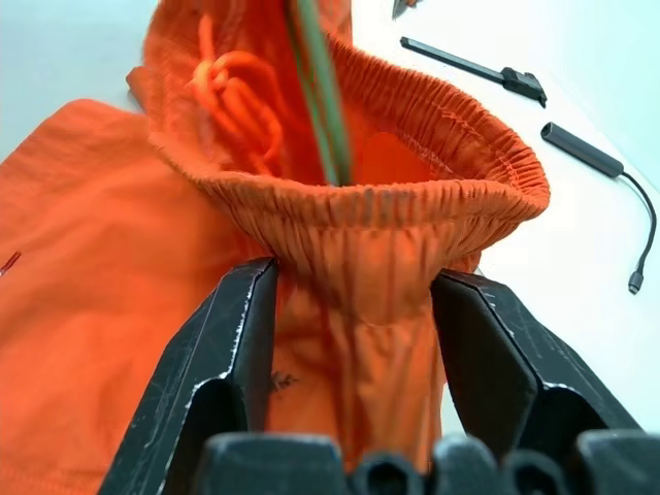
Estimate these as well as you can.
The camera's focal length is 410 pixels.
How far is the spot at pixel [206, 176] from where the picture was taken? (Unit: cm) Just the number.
8.9
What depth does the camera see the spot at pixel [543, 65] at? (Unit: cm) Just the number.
60.0
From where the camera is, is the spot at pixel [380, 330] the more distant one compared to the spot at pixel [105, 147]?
No
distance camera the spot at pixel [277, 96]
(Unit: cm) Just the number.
14.2
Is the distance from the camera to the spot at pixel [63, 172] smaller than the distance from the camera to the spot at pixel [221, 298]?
No
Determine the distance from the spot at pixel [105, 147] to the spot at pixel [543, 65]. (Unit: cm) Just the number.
61.6
